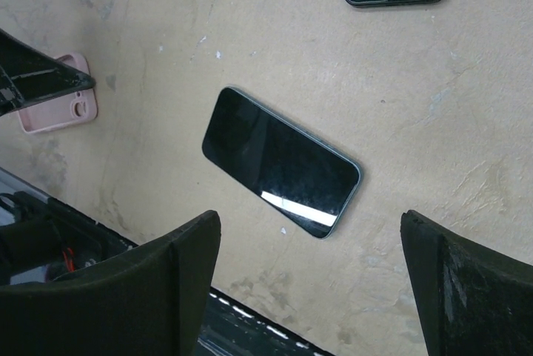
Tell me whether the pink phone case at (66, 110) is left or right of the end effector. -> Left
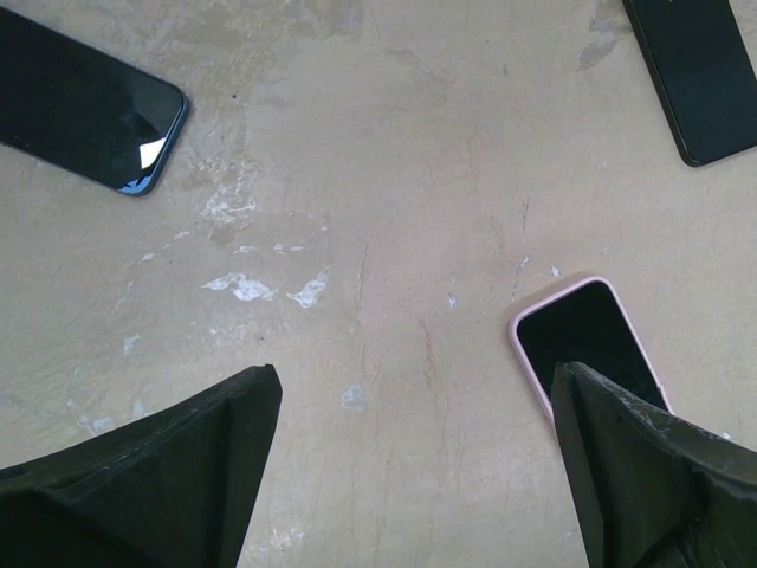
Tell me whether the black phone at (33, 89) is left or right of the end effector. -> Left
